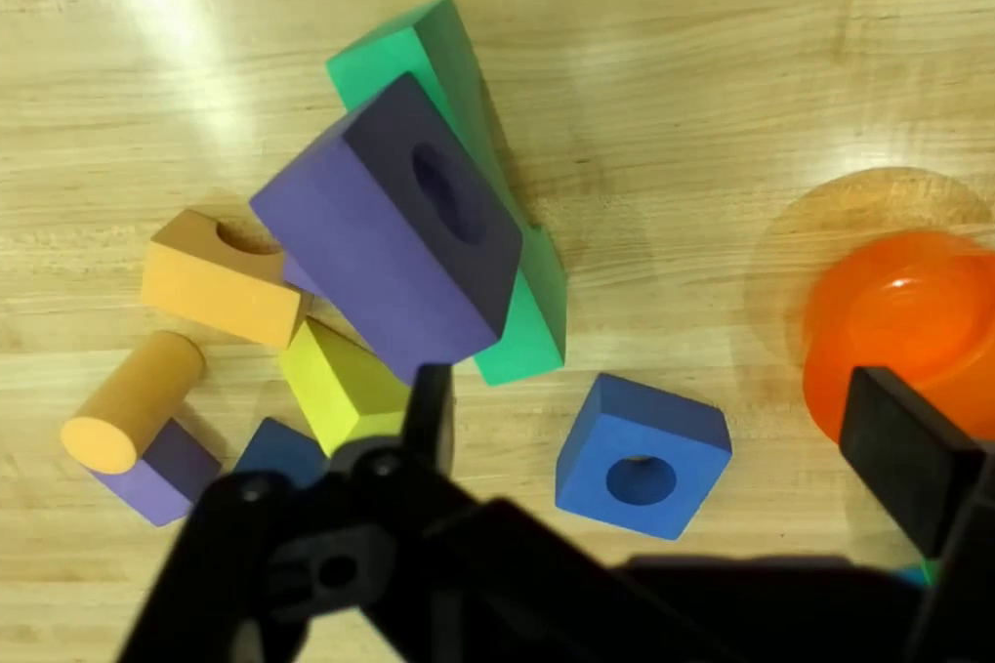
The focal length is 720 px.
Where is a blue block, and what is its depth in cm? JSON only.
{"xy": [648, 438], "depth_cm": 37.9}
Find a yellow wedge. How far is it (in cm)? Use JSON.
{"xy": [342, 380], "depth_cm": 38.1}
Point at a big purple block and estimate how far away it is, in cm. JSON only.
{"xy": [375, 253], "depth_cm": 20.0}
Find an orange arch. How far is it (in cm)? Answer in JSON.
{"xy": [220, 297], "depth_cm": 35.2}
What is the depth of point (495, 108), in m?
0.331
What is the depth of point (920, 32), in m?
0.300
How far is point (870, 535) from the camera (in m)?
0.457
